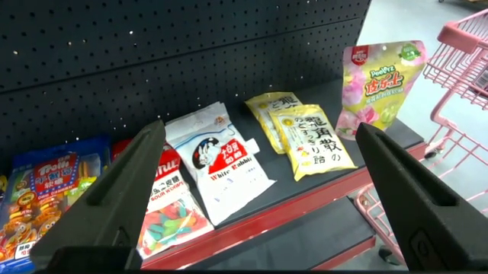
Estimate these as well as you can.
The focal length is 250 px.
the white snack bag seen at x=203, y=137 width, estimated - 122 millimetres
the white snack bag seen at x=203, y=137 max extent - 215 millimetres
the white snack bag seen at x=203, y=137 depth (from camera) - 501 millimetres
